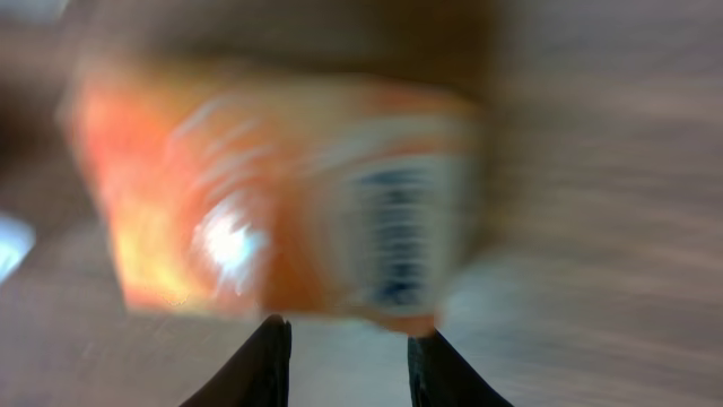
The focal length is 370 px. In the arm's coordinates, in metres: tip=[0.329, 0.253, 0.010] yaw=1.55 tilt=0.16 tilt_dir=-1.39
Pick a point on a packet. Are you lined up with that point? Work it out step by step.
Packet: at (257, 249)
Spot straight below the gripper: (366, 295)
Offset right in the picture: about -0.025 m
Offset up in the picture: about 0.021 m
Picture right, in the arm's axes = (cos(yaw), sin(yaw)) = (cos(1.55), sin(1.55)) = (0.021, 1.000)
Picture up, in the arm's axes = (-sin(yaw), cos(yaw)) = (-1.000, 0.021)
Move = offset right * picture right + offset up * picture up = -0.025 * (0.021, 1.000) + 0.021 * (-1.000, 0.021) = (-0.022, -0.025) m
Goal = tip + move = (0.329, 0.253) + (-0.022, -0.025) = (0.307, 0.228) m
Length of the move = sqrt((-0.022)^2 + (-0.025)^2) = 0.033 m
Lined up (within 0.02 m)? 0.033 >= 0.02, so no
